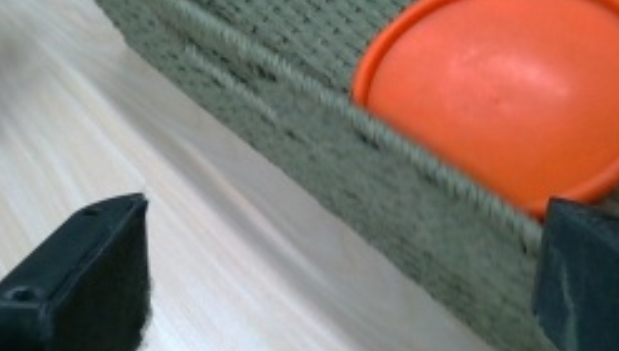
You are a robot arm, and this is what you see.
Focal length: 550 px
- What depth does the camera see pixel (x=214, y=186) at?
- 12.8 inches
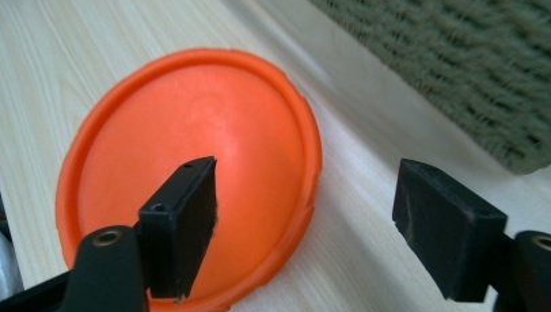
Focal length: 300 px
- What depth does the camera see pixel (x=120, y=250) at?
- 2.4 inches
